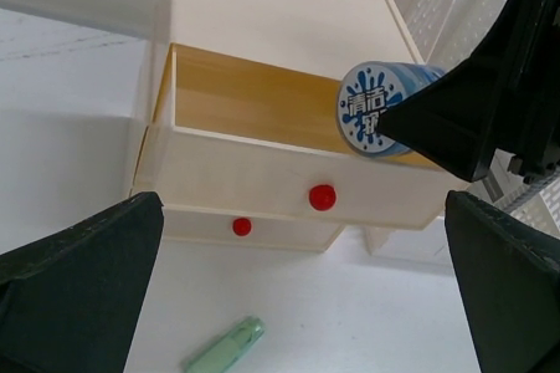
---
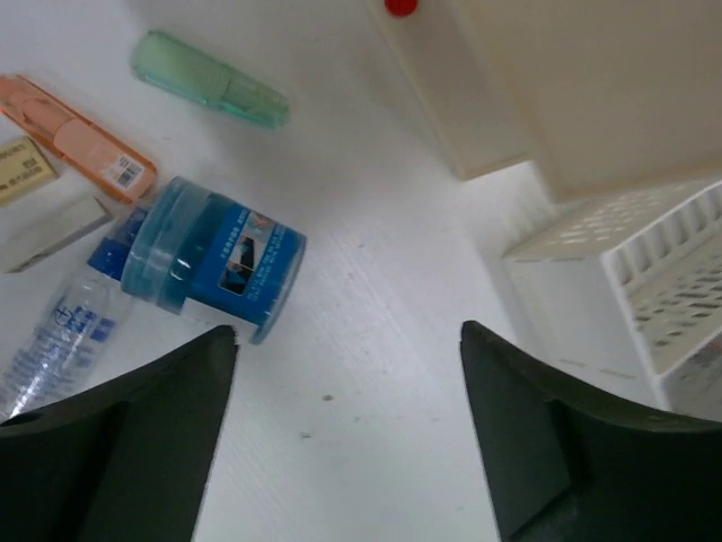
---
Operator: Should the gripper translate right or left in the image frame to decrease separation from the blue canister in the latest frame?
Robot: left
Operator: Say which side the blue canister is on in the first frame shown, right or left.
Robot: right
